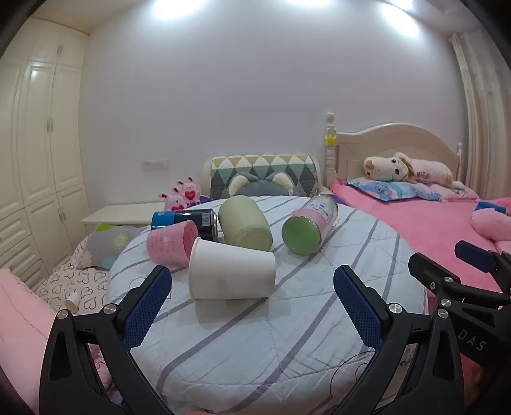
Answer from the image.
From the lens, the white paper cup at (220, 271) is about 0.186 metres away.
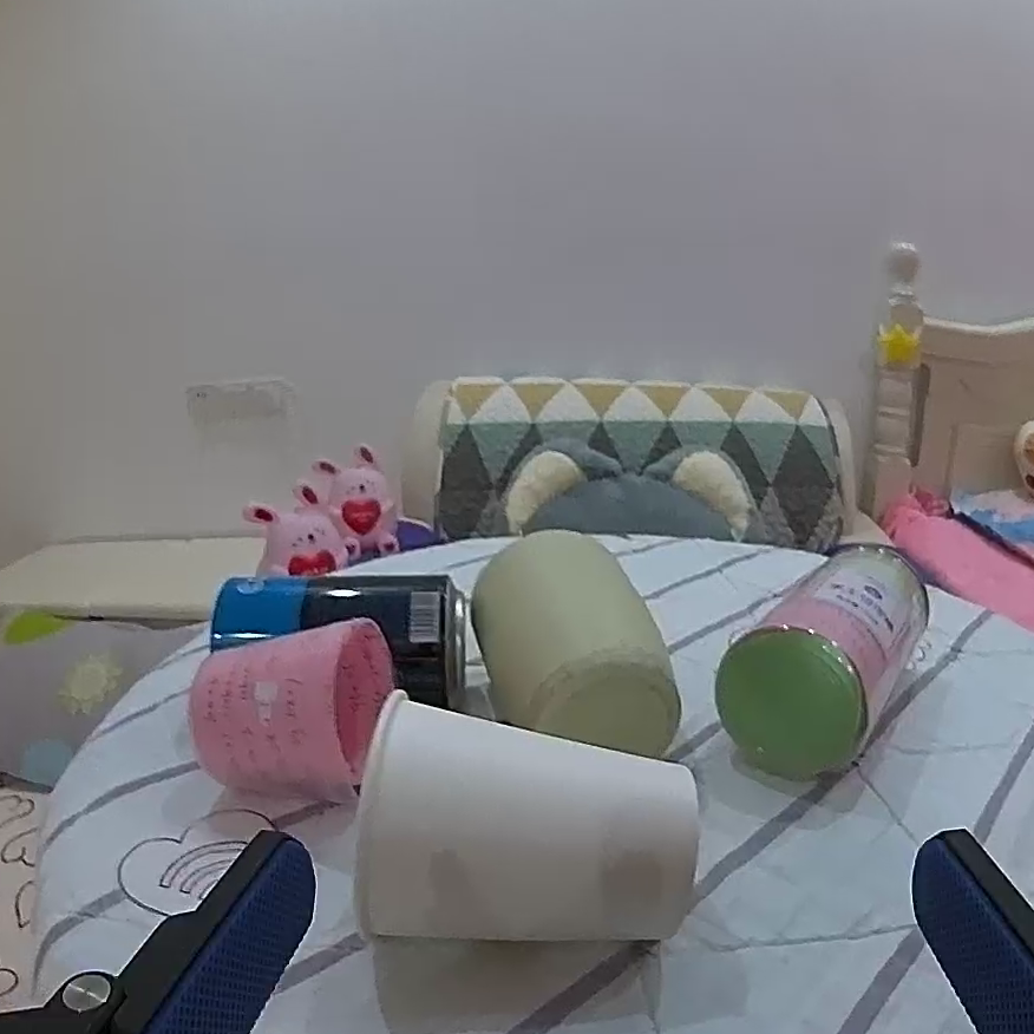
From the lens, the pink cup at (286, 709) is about 0.231 metres away.
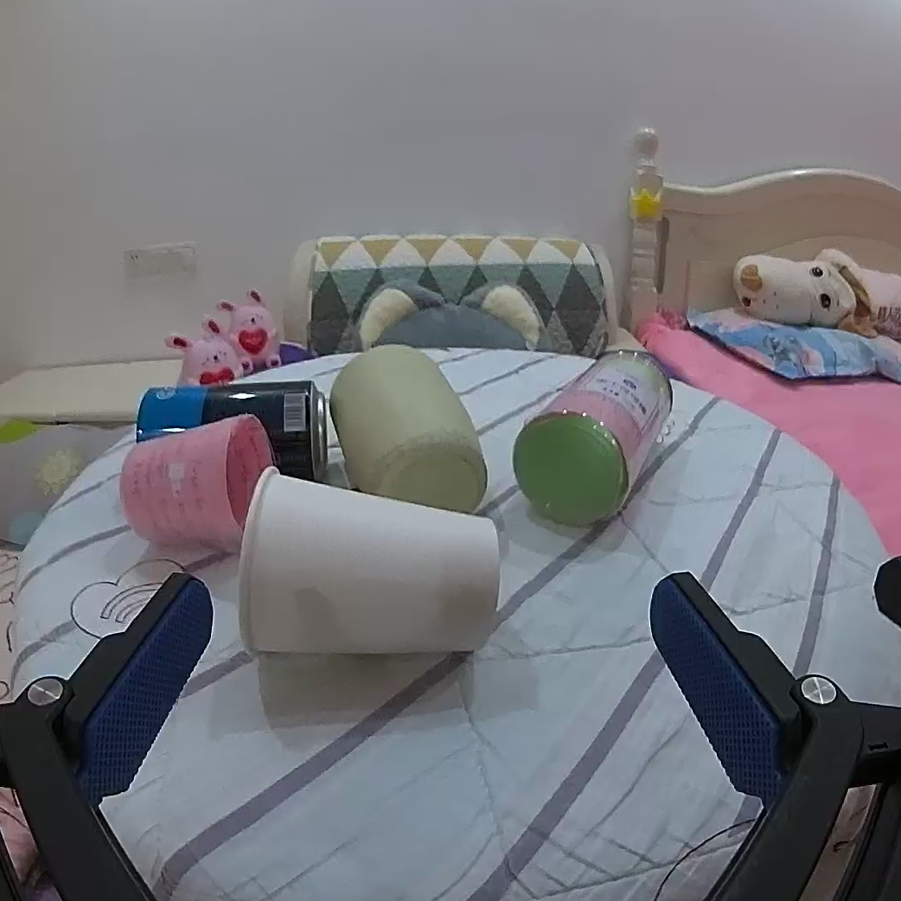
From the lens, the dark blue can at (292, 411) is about 0.295 metres away.
